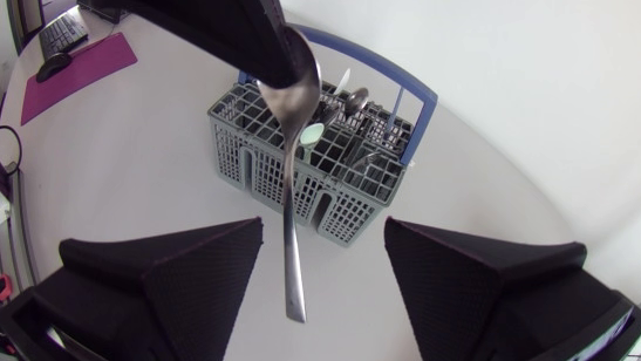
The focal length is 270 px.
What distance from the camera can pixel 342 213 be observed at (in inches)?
11.24

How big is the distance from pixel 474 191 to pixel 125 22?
3.550 ft

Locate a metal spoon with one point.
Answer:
[288, 227]

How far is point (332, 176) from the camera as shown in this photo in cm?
25.3

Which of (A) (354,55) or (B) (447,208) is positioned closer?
(A) (354,55)

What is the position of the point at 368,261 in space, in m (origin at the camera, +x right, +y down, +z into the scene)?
(0.063, 0.109, 0.338)

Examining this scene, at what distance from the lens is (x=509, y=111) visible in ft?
1.69

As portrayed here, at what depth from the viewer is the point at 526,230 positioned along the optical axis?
435mm

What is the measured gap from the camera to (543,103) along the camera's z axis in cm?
43.9

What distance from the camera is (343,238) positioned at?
32.1 cm

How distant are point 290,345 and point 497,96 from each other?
65.5 cm

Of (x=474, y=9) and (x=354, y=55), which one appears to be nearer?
(x=354, y=55)

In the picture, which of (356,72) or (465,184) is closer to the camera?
(465,184)

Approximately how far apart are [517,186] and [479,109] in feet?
0.71

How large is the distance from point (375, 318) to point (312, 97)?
29.0 centimetres

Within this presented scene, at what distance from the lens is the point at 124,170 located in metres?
0.32

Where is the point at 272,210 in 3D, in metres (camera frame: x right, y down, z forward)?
(-0.064, 0.041, 0.352)

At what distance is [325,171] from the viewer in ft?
0.88
